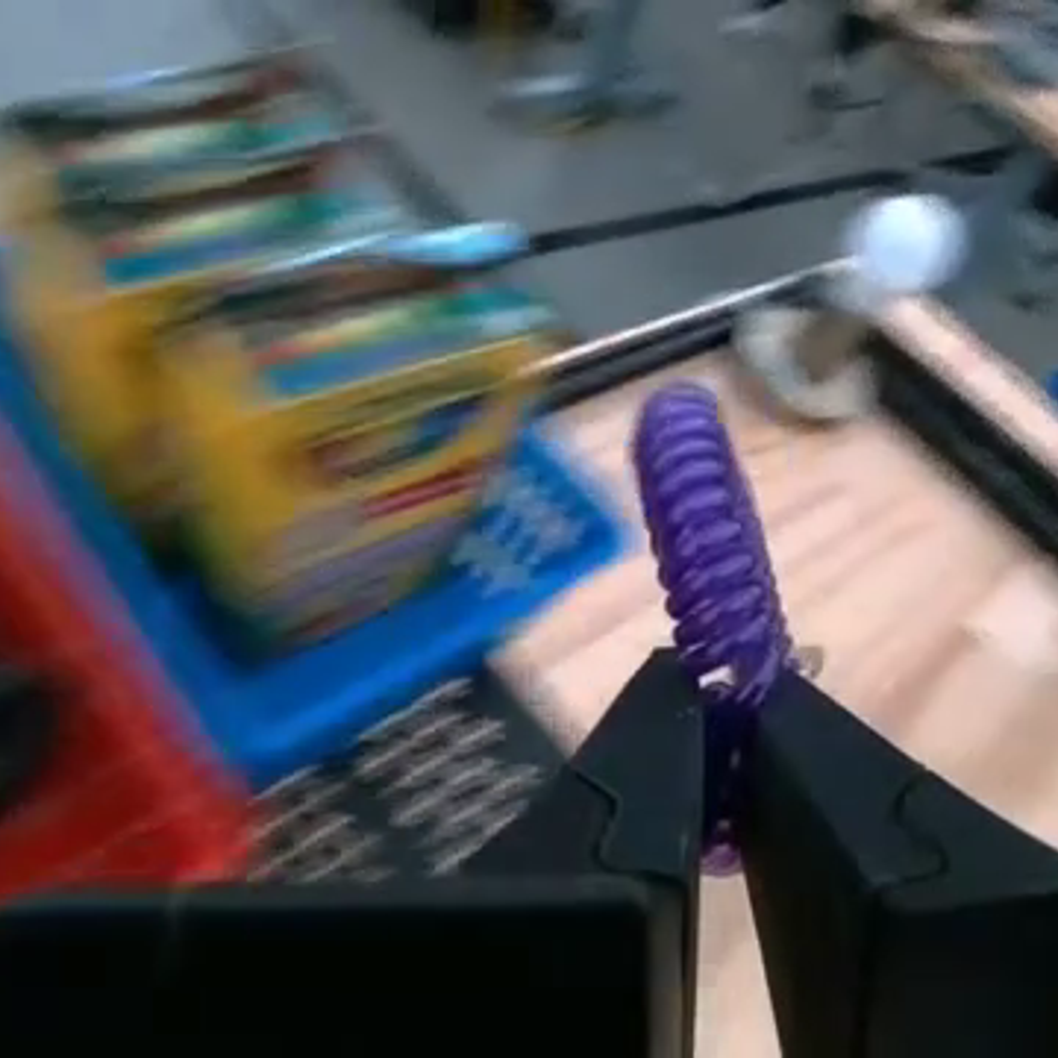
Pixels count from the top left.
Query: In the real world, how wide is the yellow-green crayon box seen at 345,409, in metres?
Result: 0.077 m
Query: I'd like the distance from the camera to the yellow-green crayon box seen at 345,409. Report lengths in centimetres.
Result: 19.2 cm
